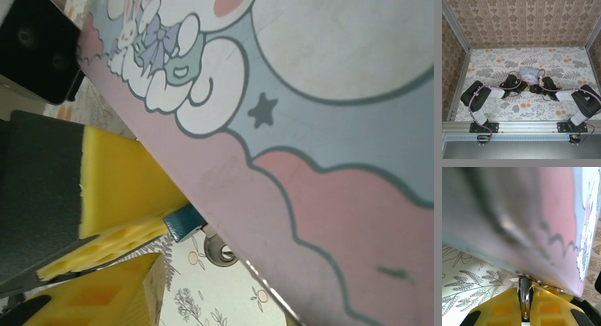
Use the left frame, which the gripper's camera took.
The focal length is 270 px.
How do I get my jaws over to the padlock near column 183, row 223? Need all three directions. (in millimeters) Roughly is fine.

left 14 mm / up 13 mm / forward 7 mm

